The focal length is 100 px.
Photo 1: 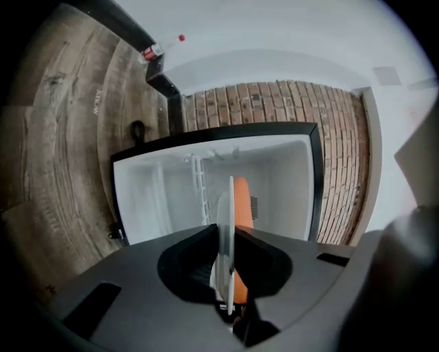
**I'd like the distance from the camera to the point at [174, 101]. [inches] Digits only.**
19.1

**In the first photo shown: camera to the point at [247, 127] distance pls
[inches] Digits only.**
5.3

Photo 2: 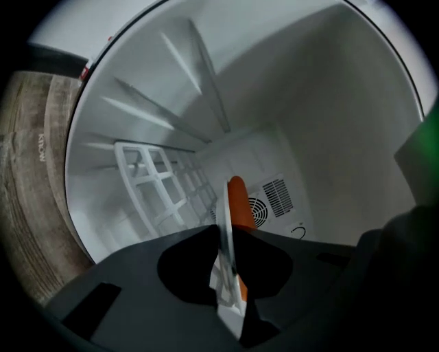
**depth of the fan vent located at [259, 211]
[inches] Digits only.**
8.4

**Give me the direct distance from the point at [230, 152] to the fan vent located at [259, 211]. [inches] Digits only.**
5.6

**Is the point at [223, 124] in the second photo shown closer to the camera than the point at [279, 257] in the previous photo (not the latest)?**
no

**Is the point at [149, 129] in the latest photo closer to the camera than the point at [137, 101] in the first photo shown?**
yes

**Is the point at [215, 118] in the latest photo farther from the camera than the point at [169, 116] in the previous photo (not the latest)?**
no

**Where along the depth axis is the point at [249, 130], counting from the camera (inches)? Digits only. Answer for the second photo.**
7.9

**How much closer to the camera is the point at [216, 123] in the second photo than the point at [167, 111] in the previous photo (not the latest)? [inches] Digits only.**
14.2

